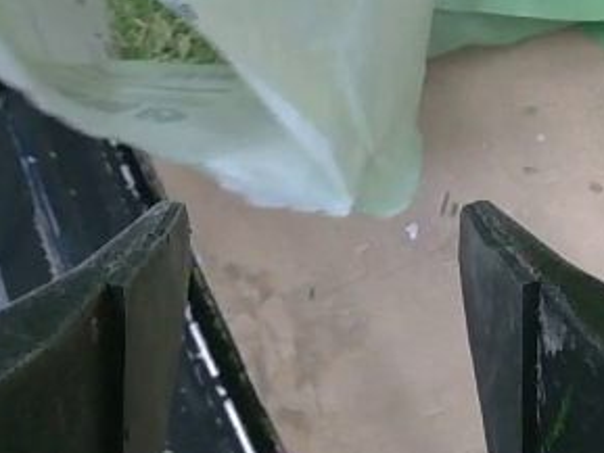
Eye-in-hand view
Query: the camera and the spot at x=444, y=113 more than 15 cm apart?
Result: Yes
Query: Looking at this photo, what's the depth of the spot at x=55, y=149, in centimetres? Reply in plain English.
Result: The z-distance from the camera to the spot at x=55, y=149 is 43.8 cm.
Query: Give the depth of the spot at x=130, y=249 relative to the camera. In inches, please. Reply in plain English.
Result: The z-distance from the camera to the spot at x=130, y=249 is 4.8 in.
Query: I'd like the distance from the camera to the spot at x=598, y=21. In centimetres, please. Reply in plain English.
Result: The distance between the lens and the spot at x=598, y=21 is 24.1 cm.
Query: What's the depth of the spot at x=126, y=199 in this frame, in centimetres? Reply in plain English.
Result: The camera is separated from the spot at x=126, y=199 by 39.8 cm.
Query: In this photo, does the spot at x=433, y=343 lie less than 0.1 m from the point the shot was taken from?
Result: No
